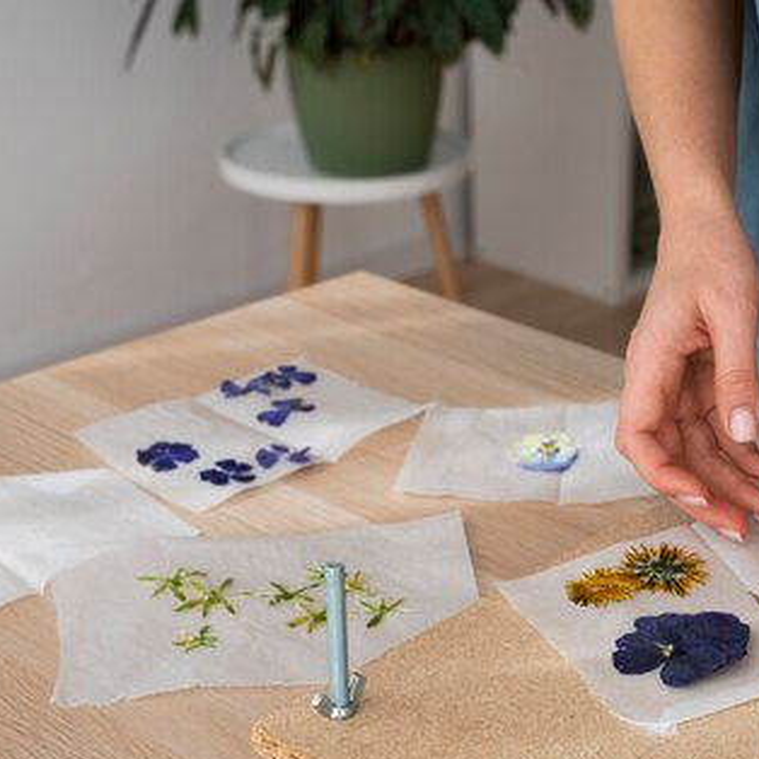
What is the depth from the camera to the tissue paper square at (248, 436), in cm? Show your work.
Opposite edges: (78, 438), (421, 406)
True size across the line of sight ≈ 25.6 cm
Size in the image = √((421 - 78)² + (438 - 406)²) = 344 px
Focal length ≈ 1690 px
Depth = focal length × true size / size in the image = 1690 × 25.6 / 344 = 125.8 cm
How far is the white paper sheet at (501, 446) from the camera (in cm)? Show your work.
Opposite edges: (395, 488), (650, 488)
True size across the line of sight ≈ 18.4 cm
Size in the image = 650 - 395 = 255 px
Depth = focal length × true size / size in the image = 1690 × 18.4 / 255 = 121.9 cm
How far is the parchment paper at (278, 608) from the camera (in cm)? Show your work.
Opposite edges: (55, 627), (478, 587)
True size across the line of sight ≈ 25.8 cm
Size in the image = √((478 - 55)² + (627 - 587)²) = 425 px
Depth = focal length × true size / size in the image = 1690 × 25.8 / 425 = 102.6 cm
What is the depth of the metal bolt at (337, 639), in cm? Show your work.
Opposite edges: (344, 565), (330, 720)
True size across the line of sight ≈ 7.9 cm
Size in the image = √((344 - 330)² + (720 - 565)²) = 156 px
Depth = focal length × true size / size in the image = 1690 × 7.9 / 156 = 85.6 cm
